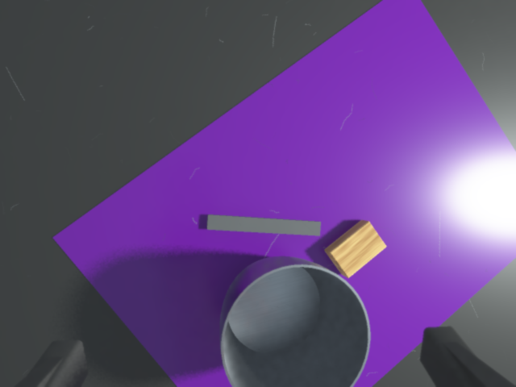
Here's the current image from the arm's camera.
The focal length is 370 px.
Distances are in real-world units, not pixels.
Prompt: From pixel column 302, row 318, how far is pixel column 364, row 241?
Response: Around 8 cm

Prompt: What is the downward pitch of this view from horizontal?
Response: Around 80 degrees

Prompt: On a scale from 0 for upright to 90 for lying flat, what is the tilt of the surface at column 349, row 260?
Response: Around 90 degrees

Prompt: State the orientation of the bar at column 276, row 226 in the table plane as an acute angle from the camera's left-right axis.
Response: Around 4 degrees

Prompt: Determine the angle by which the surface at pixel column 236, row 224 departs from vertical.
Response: Around 90 degrees

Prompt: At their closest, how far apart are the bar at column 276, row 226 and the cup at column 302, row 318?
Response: Around 2 cm

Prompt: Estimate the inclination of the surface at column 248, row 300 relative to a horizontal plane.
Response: Around 0 degrees

